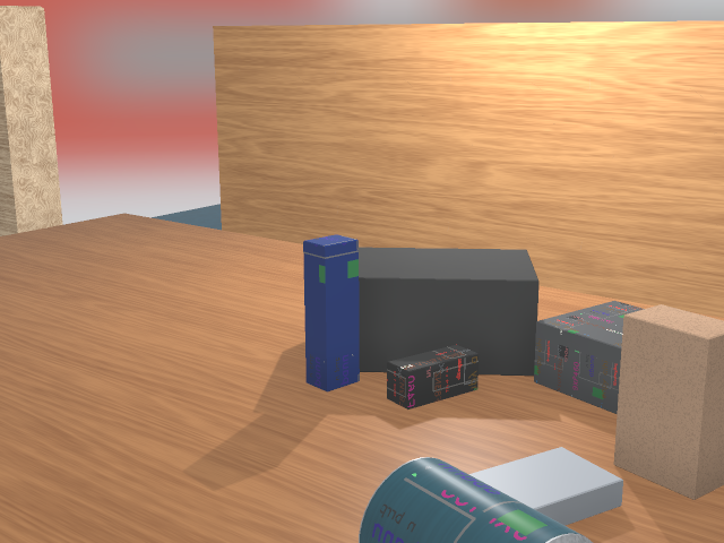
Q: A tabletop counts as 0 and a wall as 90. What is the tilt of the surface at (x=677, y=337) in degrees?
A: Approximately 89°
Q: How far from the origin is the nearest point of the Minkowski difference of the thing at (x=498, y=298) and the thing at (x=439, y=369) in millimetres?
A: Approximately 14 millimetres
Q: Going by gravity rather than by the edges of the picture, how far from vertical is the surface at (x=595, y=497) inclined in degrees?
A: Approximately 0°
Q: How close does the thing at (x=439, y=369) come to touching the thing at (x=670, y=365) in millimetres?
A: Approximately 163 millimetres
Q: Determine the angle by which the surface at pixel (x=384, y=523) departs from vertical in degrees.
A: Approximately 28°
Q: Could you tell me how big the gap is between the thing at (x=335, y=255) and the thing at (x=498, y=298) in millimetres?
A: Approximately 4 millimetres
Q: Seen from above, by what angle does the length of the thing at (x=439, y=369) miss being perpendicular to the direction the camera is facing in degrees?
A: Approximately 35°
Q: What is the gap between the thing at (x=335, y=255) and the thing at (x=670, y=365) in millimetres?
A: Approximately 245 millimetres
